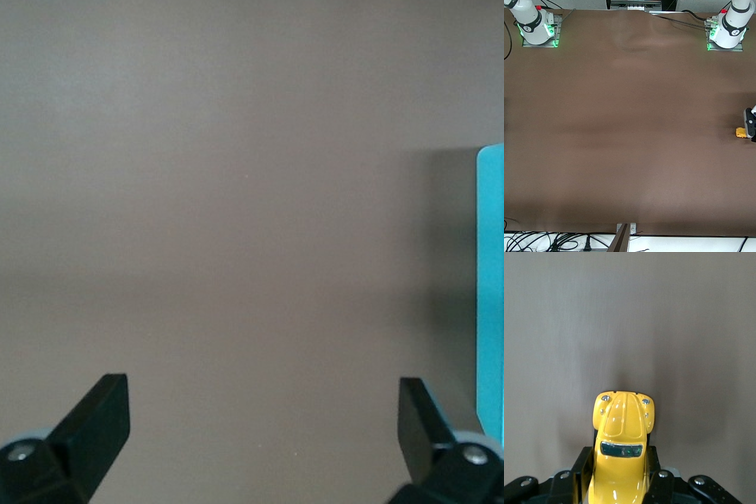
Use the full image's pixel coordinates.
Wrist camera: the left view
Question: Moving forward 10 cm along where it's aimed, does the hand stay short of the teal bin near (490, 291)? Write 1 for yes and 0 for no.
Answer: 1

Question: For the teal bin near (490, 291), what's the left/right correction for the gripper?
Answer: Maybe 196 mm right.

